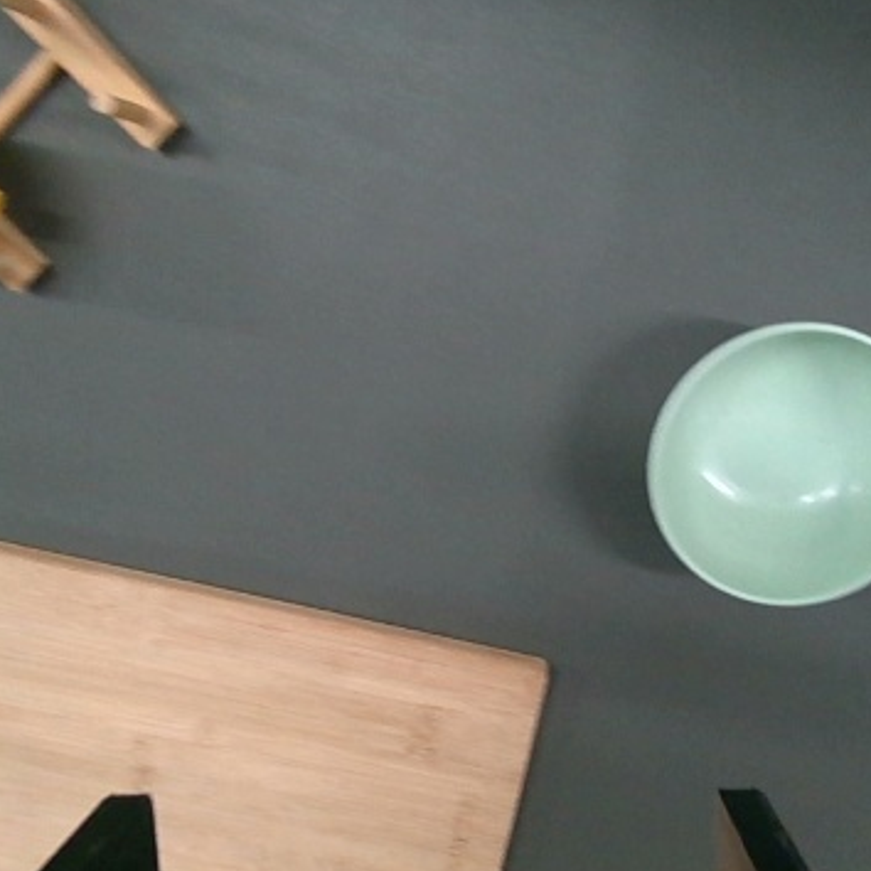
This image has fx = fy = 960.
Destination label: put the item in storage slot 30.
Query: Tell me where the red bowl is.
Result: There is no red bowl in view; the bowl at the right is pale green.
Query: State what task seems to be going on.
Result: The gripper appears to be open above a tabletop and holding nothing, so the specific task isn't clear.
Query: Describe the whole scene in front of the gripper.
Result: A dark grey surface holds a light wooden board at the lower left and an empty pale green bowl at the right, partly cut off by the edge of the photo. Part of a wooden frame-like object shows at the upper left, with a small bit of yellow at the left edge. Two dark gripper tips are visible along the bottom.
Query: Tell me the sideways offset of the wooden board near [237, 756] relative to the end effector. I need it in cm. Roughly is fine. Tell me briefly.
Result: Approximately 14 centimetres left.
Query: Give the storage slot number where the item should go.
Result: Slot 30
